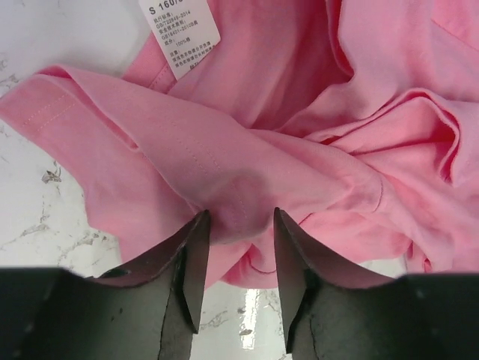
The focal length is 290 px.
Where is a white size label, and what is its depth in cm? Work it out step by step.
Position in the image: (180, 34)
Opposite edges: (157, 40), (210, 13)
Size in pixels = √((210 − 157)² + (40 − 13)²) = 59 px
Actual size ≈ 3.1 cm
Depth = focal length × actual size / size in pixels = 290 × 3.1 / 59 = 15.2 cm
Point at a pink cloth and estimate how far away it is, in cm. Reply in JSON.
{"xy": [299, 112], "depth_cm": 16.1}
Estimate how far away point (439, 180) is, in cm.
18.3
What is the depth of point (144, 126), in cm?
13.8
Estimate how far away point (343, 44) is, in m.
0.14
